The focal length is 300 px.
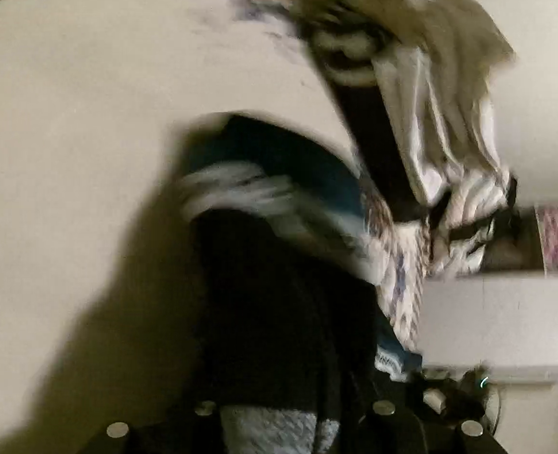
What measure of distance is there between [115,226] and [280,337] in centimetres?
7.6

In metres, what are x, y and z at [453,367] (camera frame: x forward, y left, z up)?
(2.057, -1.556, -1.182)

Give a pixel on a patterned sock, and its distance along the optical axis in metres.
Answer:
(269, 294), 0.105 metres

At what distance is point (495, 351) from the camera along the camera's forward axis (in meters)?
1.890

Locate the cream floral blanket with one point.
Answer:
[406, 276]

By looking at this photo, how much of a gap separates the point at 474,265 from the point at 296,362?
2107 millimetres

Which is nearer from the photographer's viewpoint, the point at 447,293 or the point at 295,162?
the point at 295,162

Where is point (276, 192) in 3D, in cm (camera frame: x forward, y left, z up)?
(13.5, 0.1, 1.6)

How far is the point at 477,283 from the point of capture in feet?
7.289

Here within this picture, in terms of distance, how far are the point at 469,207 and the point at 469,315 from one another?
117.3 centimetres

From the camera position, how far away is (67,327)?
3.24 inches

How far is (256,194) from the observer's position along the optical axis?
0.431 ft

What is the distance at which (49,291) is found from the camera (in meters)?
0.078

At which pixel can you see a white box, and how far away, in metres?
[505, 323], 1.933 metres

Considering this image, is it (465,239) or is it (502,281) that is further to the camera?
(502,281)

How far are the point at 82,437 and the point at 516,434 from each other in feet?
9.790

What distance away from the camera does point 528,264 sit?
2063 mm

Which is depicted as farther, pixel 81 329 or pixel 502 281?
pixel 502 281

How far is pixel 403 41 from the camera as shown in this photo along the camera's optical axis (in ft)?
0.754

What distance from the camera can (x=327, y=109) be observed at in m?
0.274
